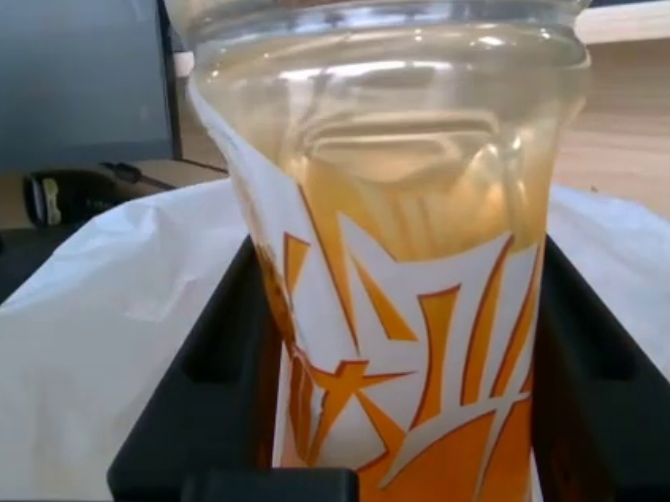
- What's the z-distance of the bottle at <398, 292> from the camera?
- 74 mm
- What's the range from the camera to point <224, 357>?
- 87 mm
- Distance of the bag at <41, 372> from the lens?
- 129 mm
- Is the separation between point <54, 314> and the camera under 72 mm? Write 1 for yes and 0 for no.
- 0
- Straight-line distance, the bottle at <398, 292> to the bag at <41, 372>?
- 101 mm
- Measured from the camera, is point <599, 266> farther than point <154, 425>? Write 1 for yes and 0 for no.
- 1
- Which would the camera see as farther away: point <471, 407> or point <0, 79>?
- Point <0, 79>
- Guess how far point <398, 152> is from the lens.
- 72 mm
